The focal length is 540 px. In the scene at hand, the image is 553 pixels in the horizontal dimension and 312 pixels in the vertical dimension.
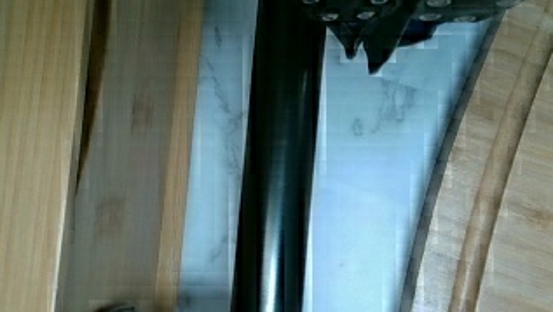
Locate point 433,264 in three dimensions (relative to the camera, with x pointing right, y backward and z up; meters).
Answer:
(0.064, -0.223, -0.044)

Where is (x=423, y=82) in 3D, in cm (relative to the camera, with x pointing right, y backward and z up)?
(6.2, -23.2, 3.1)

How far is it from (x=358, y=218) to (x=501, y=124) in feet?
0.227

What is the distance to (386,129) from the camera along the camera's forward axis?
0.231m

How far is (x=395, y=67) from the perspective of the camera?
233mm

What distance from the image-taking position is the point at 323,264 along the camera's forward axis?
0.229 metres

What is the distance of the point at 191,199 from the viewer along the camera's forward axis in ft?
0.758

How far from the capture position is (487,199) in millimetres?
222

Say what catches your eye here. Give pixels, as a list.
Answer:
- bar (276, 213)

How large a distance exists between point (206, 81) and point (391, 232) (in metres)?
0.102

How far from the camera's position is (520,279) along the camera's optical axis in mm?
219

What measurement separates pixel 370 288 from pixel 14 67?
164mm

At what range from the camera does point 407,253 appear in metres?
0.227

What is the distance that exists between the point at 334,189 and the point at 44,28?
14.1 cm

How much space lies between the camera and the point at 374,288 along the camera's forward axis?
0.745 ft
